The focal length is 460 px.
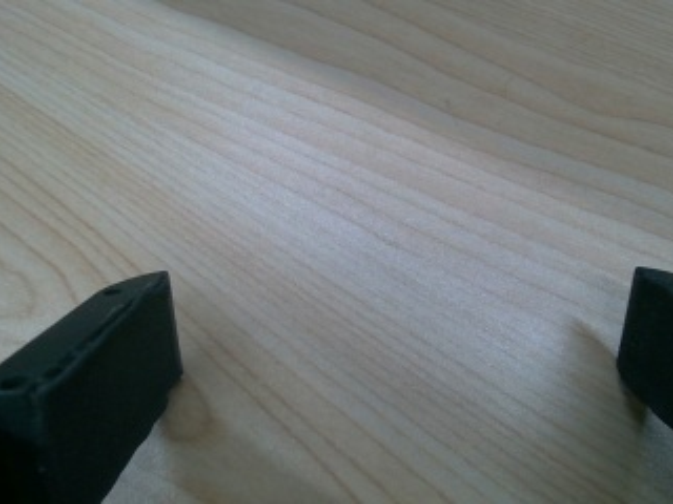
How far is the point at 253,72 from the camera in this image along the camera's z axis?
0.456ft

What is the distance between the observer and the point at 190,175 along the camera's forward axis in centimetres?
12.3

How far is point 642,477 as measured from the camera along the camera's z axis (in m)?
0.087

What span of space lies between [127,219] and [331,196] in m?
0.052

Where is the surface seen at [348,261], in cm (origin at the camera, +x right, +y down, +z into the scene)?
(0.3, 0.2, 11.0)

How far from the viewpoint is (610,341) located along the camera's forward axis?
99 mm

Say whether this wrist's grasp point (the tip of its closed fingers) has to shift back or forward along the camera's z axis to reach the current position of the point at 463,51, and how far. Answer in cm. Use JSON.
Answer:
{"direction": "forward", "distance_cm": 2.9}

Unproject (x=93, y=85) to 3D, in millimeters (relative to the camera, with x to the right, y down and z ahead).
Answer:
(-72, -50, 139)

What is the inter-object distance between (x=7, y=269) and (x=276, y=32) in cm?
10.1

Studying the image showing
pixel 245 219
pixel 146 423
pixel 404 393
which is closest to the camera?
pixel 146 423

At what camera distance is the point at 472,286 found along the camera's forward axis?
0.106 meters

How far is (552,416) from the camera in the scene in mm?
93

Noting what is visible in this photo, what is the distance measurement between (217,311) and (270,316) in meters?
0.012

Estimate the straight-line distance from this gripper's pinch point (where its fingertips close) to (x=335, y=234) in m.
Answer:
0.018

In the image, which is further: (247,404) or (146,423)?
(247,404)

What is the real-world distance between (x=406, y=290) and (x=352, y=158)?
4.0 cm

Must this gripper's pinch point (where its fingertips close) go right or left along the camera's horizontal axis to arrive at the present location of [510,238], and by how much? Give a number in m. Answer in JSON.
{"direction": "right", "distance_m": 0.029}

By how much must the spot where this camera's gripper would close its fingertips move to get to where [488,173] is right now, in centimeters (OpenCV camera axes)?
(2.6, -2.8, 0.8)

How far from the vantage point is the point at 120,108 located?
13.4 cm

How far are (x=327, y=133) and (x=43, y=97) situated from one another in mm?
85

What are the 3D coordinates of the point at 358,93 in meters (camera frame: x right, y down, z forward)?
(0.007, -0.047, 0.134)

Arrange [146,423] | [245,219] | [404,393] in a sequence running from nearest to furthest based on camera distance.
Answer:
[146,423] → [404,393] → [245,219]

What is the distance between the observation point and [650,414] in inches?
3.62

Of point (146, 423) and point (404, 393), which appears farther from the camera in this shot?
point (404, 393)

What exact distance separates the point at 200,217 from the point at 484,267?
71 mm

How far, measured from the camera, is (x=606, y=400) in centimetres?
9.4

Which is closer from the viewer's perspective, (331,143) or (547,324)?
(547,324)
